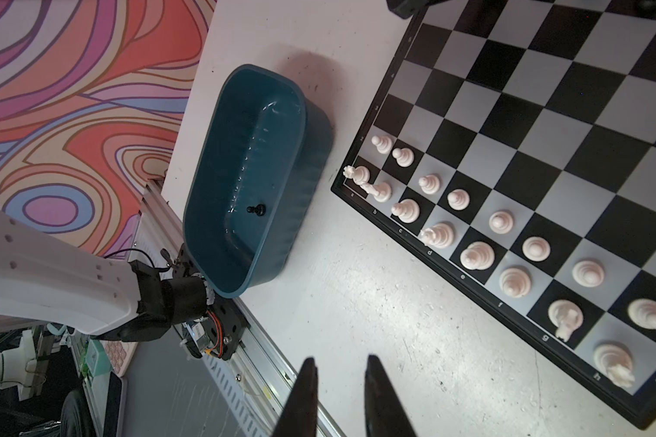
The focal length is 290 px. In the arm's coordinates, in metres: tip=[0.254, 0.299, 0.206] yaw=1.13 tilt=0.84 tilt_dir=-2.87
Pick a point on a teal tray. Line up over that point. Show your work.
Teal tray: pixel (252, 71)
Spot straight below the gripper: (462, 296)
Error right in the picture: about -0.207 m
Error up in the picture: about 0.228 m
Picture right, in the arm's axes = (cos(yaw), sin(yaw)) = (cos(1.13), sin(1.13)) = (0.427, 0.904)
Picture up, in the arm's axes = (-sin(yaw), cos(yaw)) = (-0.904, 0.427)
Move = error right * picture right + error up * picture up = -0.207 * (0.427, 0.904) + 0.228 * (-0.904, 0.427) = (-0.295, -0.090) m
New position = tip + move = (0.254, 0.299) + (-0.295, -0.090) = (-0.041, 0.209) m
Distance to move = sqrt((-0.295)^2 + (-0.090)^2) = 0.308 m
Lined up before the move (within 0.02 m)? 0.308 >= 0.02, so no
